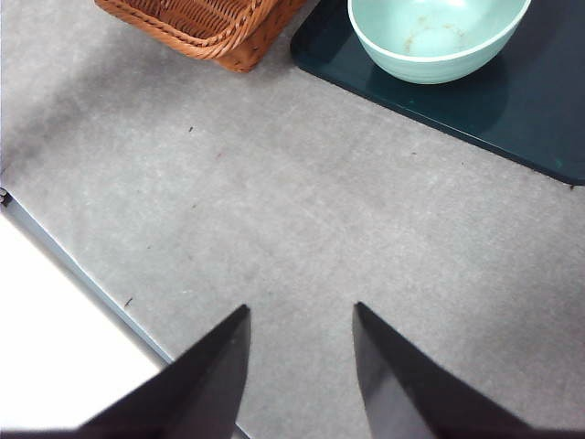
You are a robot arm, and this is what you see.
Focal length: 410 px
Which direction, right or left, gets the bowl near (425, 41) over to the basket near (232, 32)?
A. right
B. left
Answer: B
Would the fingertips end up beyond the bowl near (425, 41) if the gripper moved forward exactly 50cm?
A. No
B. Yes
Answer: B
Moving the gripper 11cm ahead, are its fingertips carried past the basket near (232, 32)?
A. Yes
B. No
Answer: B
To reach the bowl near (425, 41), does the gripper need to move down or up in the image?
A. up
B. down
Answer: A
